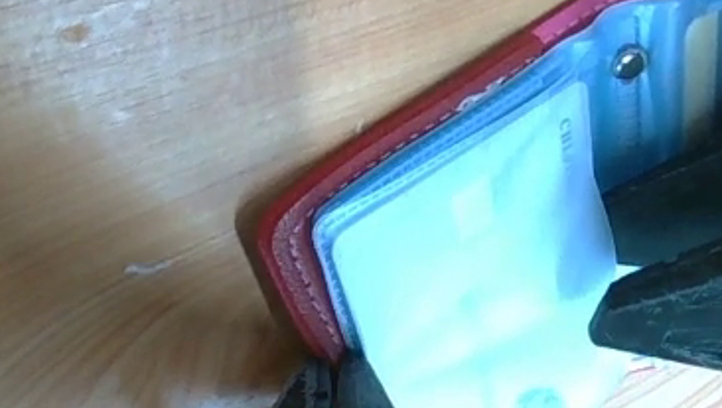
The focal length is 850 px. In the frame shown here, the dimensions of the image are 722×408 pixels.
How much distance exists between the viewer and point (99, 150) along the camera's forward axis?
0.353 ft

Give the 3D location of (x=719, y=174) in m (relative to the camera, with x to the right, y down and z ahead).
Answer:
(0.064, -0.005, 0.155)

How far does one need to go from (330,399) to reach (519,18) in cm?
6.9

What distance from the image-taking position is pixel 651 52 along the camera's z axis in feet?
0.501

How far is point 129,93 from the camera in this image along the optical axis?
10.7 cm

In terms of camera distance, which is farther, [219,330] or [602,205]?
[602,205]

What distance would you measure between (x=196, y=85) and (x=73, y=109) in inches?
0.64

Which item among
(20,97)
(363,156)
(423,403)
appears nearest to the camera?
(20,97)

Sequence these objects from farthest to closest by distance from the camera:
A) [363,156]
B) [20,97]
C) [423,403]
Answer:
[423,403]
[363,156]
[20,97]

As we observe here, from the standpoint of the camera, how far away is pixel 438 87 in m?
0.138

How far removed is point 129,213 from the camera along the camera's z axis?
0.374 ft

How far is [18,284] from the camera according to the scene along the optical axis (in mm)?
109

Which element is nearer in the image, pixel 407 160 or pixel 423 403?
pixel 407 160

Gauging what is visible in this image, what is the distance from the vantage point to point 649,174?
0.161 m

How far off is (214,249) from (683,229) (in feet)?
0.301

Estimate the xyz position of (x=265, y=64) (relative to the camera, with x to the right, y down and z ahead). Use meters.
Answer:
(-0.013, -0.019, 0.117)

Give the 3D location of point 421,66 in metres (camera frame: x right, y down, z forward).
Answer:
(0.009, -0.021, 0.134)

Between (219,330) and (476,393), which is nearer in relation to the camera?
(219,330)

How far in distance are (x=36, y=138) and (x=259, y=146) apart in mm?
32

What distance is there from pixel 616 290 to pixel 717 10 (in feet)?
0.173

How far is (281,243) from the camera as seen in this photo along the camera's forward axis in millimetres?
128

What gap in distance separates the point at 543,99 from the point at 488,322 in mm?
41

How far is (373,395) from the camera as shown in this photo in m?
0.119
